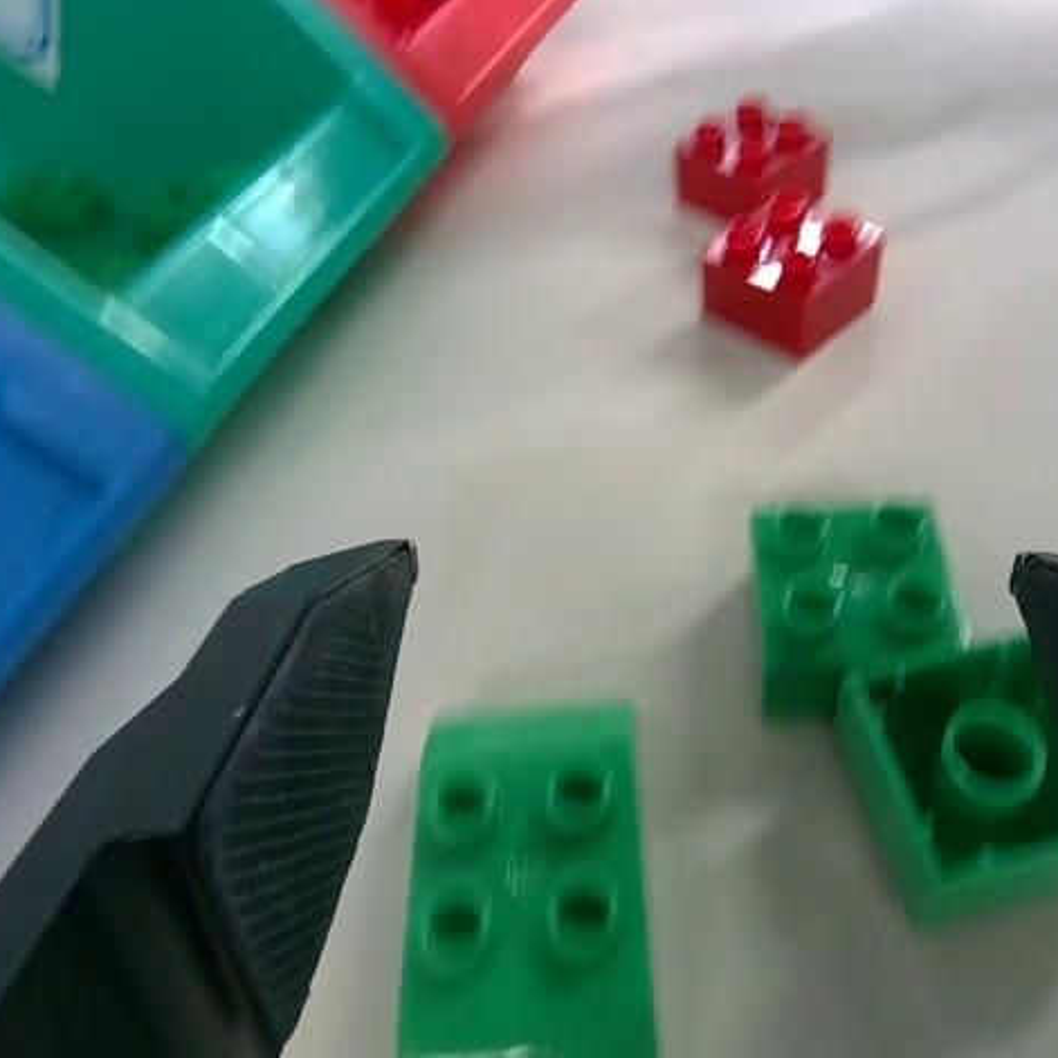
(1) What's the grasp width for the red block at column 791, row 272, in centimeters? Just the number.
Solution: 3.8
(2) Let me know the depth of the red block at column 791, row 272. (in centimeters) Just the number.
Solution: 19.7
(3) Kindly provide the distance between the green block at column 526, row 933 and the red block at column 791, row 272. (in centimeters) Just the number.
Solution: 14.6
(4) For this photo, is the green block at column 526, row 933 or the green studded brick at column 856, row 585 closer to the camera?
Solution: green block
